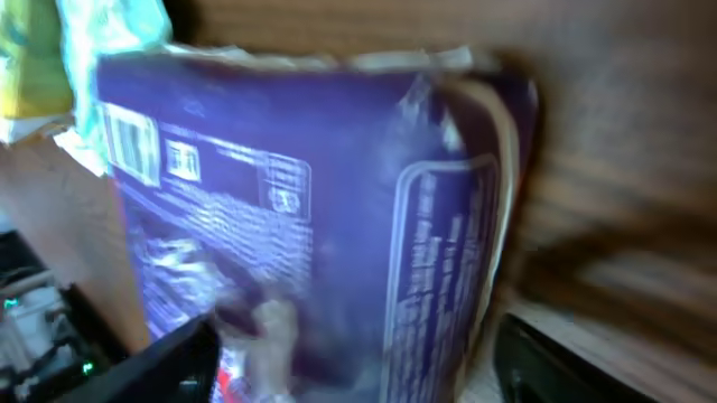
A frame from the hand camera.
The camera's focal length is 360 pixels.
Query: What tool-frame translation puts the tip on the purple package seen at <303, 213>, in centimetres?
Result: left 1.0 centimeters; up 3.8 centimeters; back 0.6 centimeters
